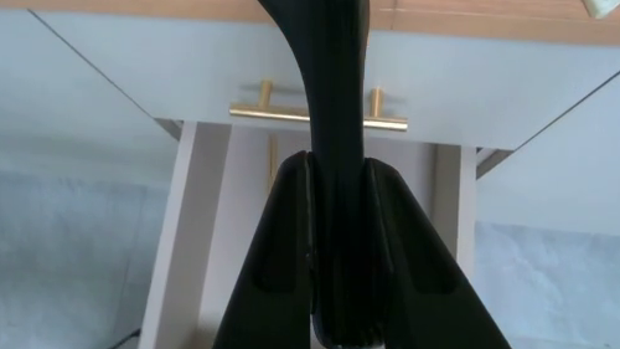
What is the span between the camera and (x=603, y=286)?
80.7 cm

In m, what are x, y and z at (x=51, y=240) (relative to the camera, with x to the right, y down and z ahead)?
(-0.605, 0.154, 0.929)

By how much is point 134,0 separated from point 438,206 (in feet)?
1.316

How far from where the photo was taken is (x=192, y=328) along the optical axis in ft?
1.698

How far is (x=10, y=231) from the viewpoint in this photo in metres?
0.943

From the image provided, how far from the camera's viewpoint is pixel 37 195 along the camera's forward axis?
3.111 ft

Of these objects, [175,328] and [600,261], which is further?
[600,261]

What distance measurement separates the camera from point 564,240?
0.834 meters

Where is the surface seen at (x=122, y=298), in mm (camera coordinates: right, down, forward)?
(-424, 280, 897)

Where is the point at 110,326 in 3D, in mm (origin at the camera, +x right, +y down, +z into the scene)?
(-451, 342, 898)

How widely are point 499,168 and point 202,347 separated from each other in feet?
1.471

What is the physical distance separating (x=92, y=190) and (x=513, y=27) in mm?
962

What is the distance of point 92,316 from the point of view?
0.904 meters

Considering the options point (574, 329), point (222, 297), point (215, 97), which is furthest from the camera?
point (574, 329)

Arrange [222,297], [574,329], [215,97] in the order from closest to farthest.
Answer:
1. [215,97]
2. [222,297]
3. [574,329]

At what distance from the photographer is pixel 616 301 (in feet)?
2.624

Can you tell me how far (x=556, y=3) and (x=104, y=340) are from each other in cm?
102.2

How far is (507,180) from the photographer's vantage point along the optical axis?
53.9cm

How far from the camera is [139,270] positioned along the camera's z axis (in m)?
0.895

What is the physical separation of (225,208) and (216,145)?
0.089 metres

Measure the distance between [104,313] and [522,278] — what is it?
35.89 inches

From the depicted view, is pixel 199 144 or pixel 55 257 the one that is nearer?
pixel 199 144

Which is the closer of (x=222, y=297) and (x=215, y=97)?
(x=215, y=97)
